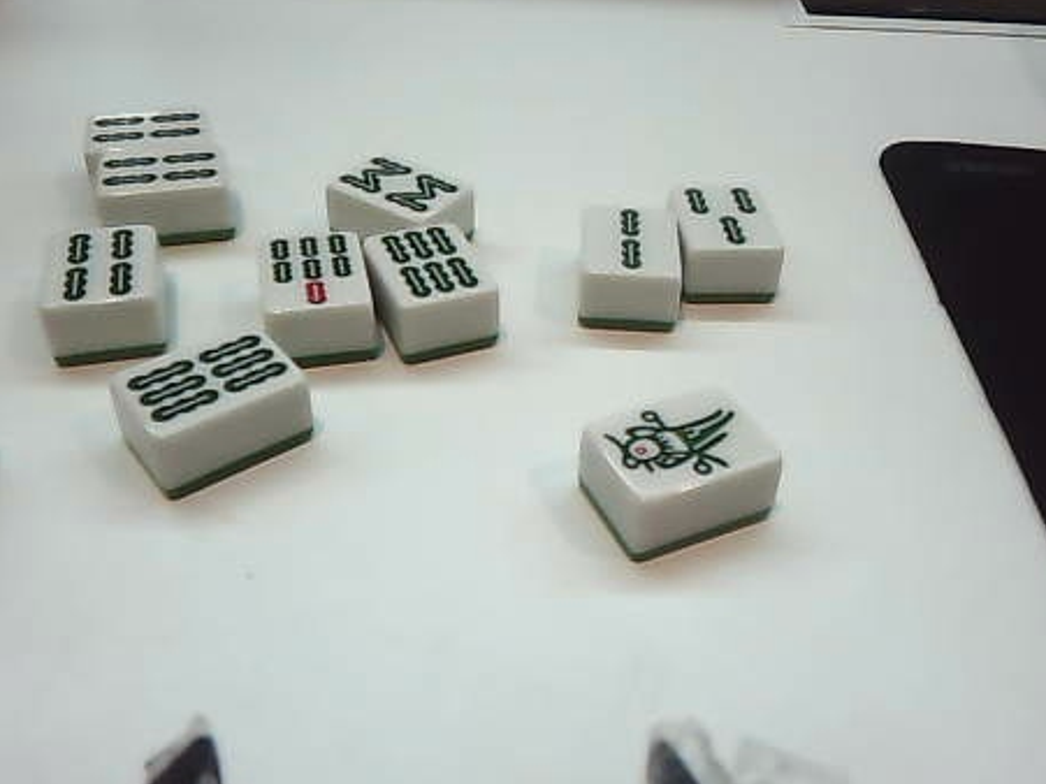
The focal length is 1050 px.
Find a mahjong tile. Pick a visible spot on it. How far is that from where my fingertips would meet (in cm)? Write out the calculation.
Where the fingertips would meet: pixel (431, 782), depth ≈ 9.5 cm
Mahjong tile: pixel (207, 414), depth ≈ 27.0 cm
Forward = object depth - fingertip depth = 27.0 - 9.5 = 17.5 cm
Right of the fingertips ≈ -7.5 cm
Down from the fingertips ≈ -2.4 cm
Straight-line distance = √(forward² + right² + down²) = √(17.5² + (-7.5)² + (-2.4)²) = 19.2 cm
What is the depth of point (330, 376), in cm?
31.7
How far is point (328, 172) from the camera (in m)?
0.419
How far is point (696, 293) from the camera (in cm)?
35.5
